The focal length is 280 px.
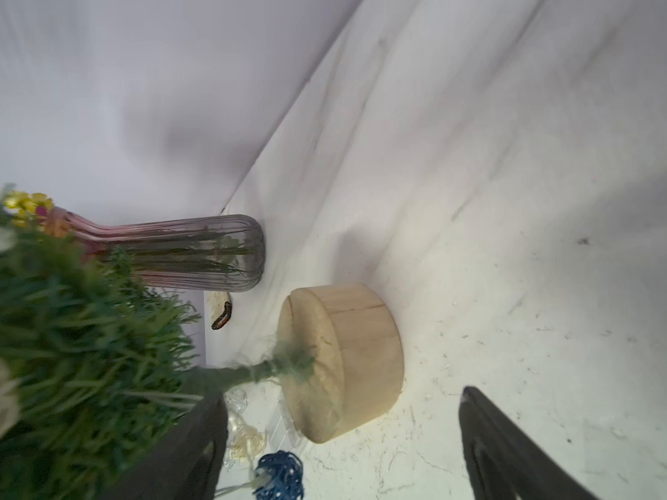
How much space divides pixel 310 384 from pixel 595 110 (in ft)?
0.652

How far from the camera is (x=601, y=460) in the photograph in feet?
0.351

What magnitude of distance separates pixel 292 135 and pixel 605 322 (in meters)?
0.305

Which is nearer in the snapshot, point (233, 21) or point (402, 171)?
point (402, 171)

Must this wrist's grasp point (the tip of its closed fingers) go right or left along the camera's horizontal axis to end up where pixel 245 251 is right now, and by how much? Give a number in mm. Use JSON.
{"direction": "left", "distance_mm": 117}

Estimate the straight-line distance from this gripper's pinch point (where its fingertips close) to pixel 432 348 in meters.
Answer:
0.094

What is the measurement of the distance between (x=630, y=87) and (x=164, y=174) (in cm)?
57.9

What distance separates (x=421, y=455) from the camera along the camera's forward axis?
0.579 ft

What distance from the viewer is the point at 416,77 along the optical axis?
0.180 m

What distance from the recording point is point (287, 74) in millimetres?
327

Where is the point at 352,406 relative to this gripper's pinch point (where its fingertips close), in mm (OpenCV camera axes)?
(9, 37, 71)

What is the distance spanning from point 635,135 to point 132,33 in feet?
1.233

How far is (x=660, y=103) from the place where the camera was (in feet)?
0.307

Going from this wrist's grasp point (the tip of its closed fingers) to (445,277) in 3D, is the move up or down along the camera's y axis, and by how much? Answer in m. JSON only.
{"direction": "up", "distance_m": 0.034}

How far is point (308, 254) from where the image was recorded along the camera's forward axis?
0.963ft

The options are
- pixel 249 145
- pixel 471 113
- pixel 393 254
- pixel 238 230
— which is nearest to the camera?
pixel 471 113

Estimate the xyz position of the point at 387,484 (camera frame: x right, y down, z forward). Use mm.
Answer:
(39, 154, 200)

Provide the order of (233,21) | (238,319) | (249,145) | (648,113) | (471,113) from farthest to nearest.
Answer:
(238,319), (249,145), (233,21), (471,113), (648,113)

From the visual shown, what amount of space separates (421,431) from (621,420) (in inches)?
4.04

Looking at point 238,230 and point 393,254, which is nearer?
point 393,254

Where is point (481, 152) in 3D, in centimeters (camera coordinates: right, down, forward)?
(7.8, -4.8, 14.5)

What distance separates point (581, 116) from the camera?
11.1 cm

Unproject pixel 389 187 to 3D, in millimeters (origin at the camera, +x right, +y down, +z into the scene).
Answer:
(41, -42, 199)

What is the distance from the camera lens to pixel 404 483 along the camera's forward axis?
188 mm

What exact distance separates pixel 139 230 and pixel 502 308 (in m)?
0.362

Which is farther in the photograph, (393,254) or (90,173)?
(90,173)

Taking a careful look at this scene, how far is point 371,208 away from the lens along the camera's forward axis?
216mm
